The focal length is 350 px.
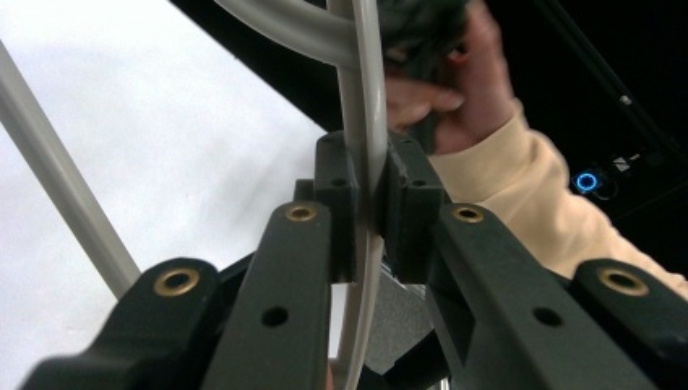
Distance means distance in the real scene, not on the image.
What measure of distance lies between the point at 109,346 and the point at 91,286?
177 mm

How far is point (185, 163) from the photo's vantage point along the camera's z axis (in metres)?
0.28

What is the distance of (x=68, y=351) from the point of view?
16.9 centimetres

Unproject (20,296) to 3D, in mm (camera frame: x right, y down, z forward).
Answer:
(-156, 49, 169)

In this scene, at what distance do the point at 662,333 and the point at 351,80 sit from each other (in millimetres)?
81

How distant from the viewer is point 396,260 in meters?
0.09

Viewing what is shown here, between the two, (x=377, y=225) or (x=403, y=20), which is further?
(x=403, y=20)

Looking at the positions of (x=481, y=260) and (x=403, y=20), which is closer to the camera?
(x=481, y=260)

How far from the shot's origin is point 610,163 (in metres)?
1.22

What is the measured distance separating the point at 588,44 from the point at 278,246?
127.7 centimetres

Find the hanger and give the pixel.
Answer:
[367, 122]

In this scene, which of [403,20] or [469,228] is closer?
[469,228]

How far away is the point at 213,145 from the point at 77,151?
4.17 inches

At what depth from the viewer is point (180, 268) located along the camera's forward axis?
0.07m

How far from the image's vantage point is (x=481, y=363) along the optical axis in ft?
0.20

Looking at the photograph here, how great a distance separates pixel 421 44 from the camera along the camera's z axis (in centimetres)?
22.2

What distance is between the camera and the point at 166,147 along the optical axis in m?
0.28

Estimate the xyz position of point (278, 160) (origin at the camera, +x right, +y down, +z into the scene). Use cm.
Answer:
(-6.9, -3.7, 36.7)
